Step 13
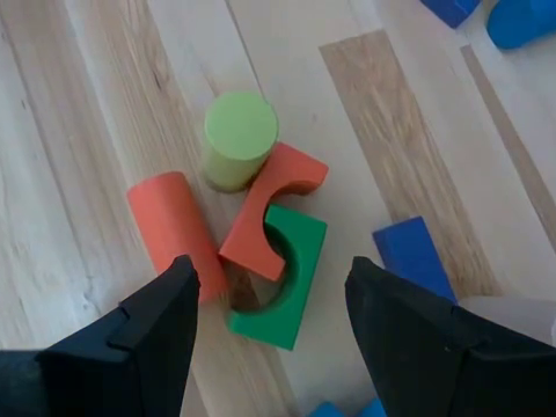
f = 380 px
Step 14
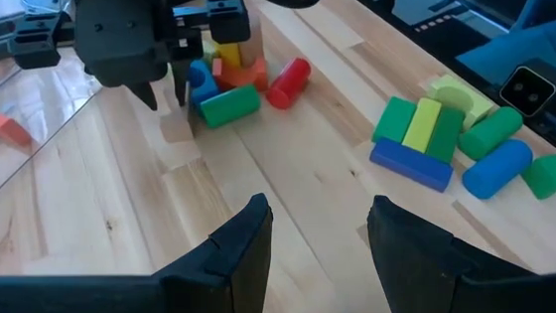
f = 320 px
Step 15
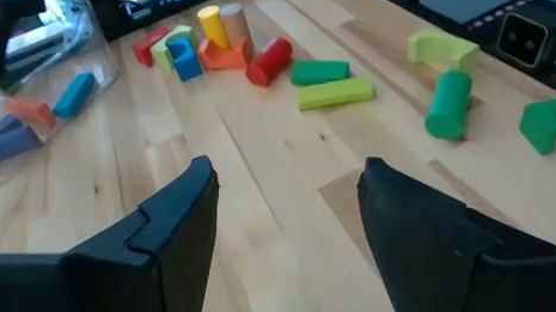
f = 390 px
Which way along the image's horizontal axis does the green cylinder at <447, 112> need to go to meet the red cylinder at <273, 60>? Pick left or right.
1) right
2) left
2) left
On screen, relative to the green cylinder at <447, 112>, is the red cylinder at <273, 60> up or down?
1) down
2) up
2) up
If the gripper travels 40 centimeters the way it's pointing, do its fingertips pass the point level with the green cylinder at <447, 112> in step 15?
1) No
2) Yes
2) Yes
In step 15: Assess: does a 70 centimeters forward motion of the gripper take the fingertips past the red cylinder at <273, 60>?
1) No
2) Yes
2) Yes
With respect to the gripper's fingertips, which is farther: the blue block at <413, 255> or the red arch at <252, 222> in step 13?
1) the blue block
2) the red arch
1) the blue block
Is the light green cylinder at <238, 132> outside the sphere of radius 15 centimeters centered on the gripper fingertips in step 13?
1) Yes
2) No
2) No
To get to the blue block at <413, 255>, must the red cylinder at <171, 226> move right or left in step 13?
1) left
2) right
2) right
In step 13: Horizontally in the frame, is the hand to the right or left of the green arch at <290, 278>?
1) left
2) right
1) left
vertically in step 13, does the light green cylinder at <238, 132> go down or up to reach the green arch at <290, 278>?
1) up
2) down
2) down
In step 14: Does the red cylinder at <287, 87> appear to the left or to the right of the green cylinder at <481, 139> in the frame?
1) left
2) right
1) left
